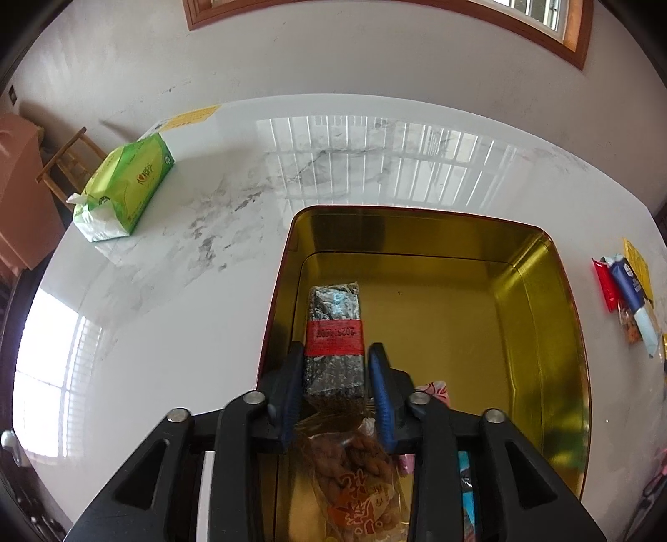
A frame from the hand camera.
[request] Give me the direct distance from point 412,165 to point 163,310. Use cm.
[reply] 27.2
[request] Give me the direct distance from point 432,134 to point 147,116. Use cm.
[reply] 130.7
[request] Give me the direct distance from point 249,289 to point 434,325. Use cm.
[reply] 13.1
